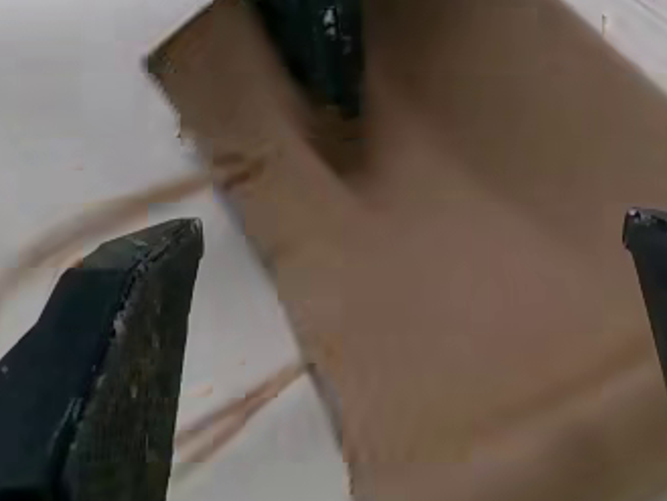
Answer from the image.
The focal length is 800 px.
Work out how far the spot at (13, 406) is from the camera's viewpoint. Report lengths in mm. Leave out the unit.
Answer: 64
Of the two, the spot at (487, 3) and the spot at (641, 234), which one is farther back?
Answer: spot at (487, 3)
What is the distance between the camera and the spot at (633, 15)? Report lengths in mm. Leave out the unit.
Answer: 398
